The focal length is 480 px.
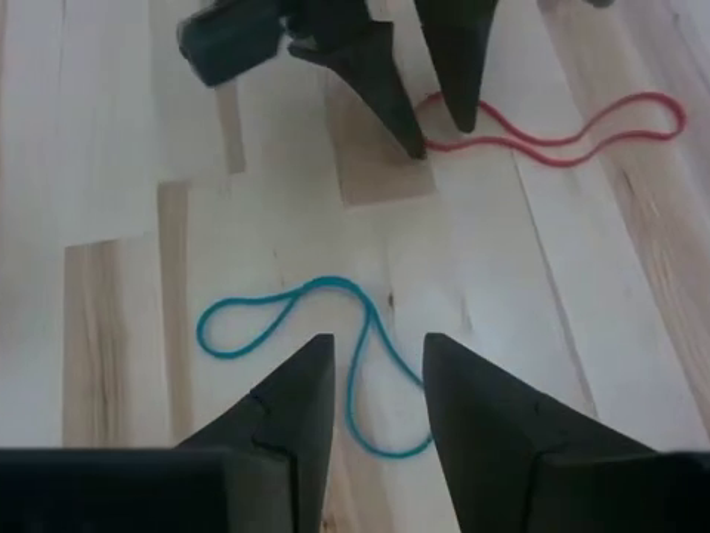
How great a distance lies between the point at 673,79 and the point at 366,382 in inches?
9.42

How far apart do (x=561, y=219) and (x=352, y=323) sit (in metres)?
0.115

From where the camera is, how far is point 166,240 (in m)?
0.220

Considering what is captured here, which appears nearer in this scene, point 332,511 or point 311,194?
point 332,511

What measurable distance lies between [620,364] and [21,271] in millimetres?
272

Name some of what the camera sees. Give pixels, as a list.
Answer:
- blue band (330, 282)

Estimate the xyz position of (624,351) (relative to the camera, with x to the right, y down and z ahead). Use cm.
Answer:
(12.0, 3.8, 21.8)

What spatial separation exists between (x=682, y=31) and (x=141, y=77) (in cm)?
30.6

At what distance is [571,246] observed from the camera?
0.234m

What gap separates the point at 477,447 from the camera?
0.077m

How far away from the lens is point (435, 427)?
0.321 feet

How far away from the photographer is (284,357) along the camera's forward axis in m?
0.207

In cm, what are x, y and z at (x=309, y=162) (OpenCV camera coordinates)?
(-2.3, -5.2, 23.9)

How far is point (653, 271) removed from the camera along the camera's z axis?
0.761 ft

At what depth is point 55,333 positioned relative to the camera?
0.665 feet

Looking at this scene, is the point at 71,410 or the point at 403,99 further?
the point at 403,99

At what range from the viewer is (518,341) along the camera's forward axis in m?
0.217

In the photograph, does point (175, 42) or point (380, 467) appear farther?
point (175, 42)
